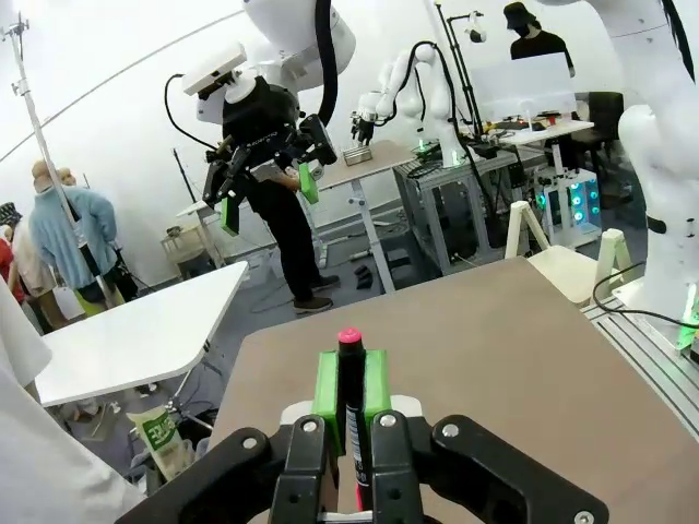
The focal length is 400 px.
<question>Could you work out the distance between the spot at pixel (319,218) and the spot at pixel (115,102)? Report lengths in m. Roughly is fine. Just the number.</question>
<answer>2.8</answer>
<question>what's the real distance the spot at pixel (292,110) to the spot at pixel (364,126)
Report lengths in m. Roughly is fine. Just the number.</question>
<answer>2.1</answer>
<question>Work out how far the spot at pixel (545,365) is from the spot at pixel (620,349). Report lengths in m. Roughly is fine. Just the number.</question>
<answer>0.3</answer>
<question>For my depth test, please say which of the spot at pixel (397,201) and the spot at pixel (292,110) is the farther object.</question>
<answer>spot at pixel (397,201)</answer>
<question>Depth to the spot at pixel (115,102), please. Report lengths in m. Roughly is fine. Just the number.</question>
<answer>3.7</answer>
